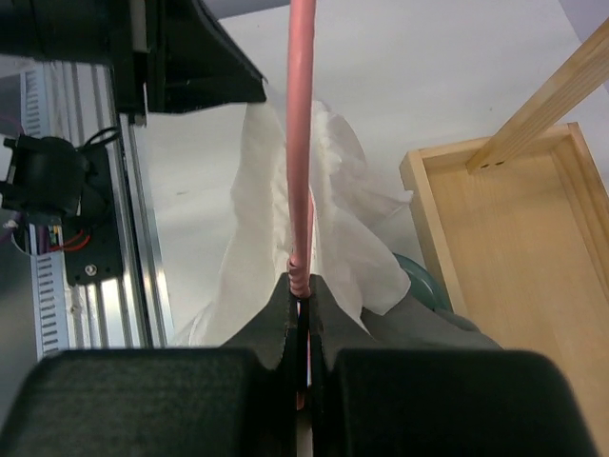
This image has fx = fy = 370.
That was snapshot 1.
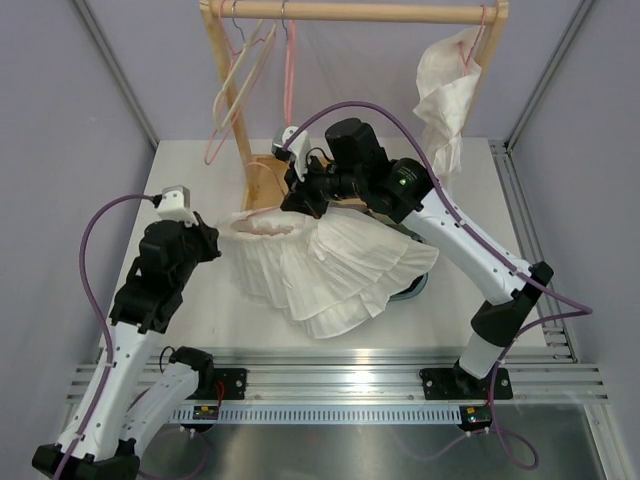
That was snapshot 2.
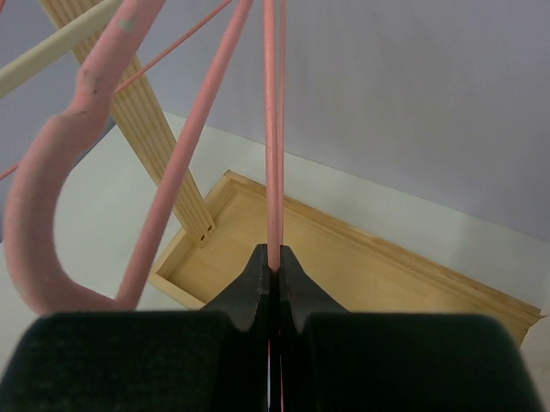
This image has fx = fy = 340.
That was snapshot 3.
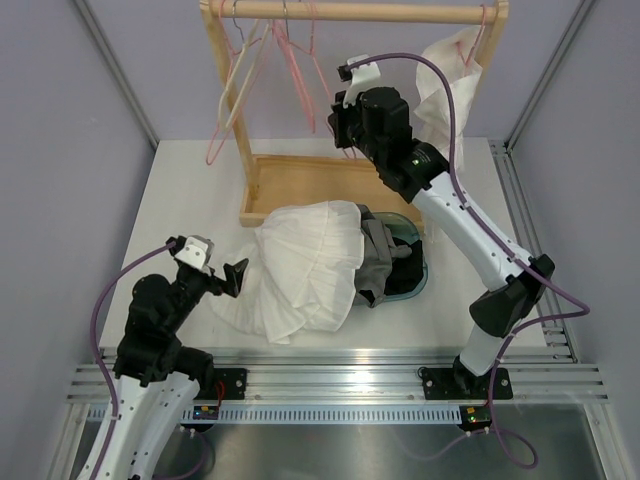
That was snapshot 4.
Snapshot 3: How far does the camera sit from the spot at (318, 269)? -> 558 millimetres.
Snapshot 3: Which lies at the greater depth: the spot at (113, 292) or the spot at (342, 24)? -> The spot at (113, 292).
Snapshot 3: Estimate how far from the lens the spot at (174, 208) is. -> 468 millimetres.
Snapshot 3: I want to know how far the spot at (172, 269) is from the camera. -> 555 millimetres.
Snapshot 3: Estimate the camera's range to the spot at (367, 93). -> 487 millimetres.
